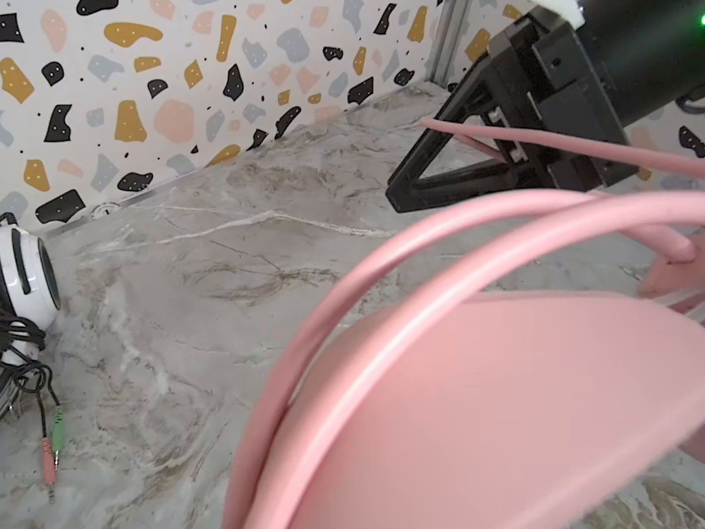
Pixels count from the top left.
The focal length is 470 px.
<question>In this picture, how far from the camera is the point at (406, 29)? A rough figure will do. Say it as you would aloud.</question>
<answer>eighty-two centimetres</answer>
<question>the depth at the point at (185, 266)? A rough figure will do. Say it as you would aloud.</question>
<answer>fifty centimetres</answer>
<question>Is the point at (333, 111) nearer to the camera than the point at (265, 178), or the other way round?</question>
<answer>the point at (265, 178)</answer>
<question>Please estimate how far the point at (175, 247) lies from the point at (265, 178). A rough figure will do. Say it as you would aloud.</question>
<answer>sixteen centimetres</answer>
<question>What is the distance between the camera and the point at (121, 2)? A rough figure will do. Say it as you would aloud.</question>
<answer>forty-seven centimetres</answer>
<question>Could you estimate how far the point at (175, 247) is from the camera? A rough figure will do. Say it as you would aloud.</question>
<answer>fifty-one centimetres</answer>
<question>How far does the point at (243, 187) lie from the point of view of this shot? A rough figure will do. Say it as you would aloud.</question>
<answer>sixty-one centimetres</answer>
